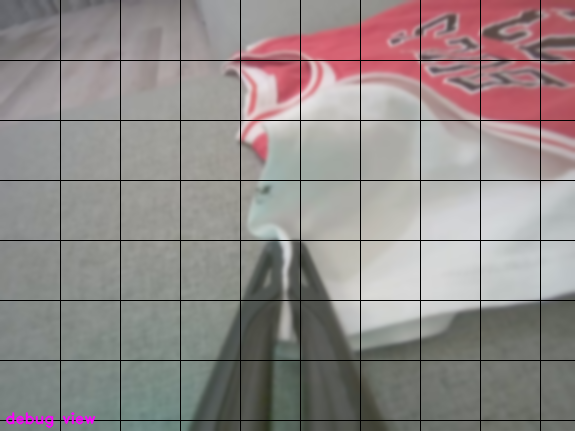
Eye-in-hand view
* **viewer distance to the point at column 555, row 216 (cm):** 9.8
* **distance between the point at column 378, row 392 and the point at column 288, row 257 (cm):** 4.7
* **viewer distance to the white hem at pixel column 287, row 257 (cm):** 9.3
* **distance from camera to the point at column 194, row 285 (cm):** 10.8
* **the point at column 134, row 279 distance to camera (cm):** 11.3
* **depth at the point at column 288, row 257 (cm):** 9.4
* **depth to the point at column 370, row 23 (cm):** 28.4
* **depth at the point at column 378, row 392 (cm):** 7.9
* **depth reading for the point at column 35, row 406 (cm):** 8.5
